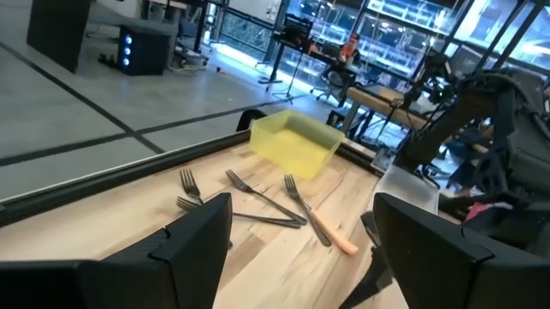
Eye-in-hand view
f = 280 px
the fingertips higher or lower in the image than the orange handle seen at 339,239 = higher
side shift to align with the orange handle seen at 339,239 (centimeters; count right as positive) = +9.2
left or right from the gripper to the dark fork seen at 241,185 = left
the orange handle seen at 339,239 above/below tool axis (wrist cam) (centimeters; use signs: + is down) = +23.5
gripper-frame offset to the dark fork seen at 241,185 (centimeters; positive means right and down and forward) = -7.9, +17.4, +37.7
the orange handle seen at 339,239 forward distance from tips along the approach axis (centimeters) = 29.6
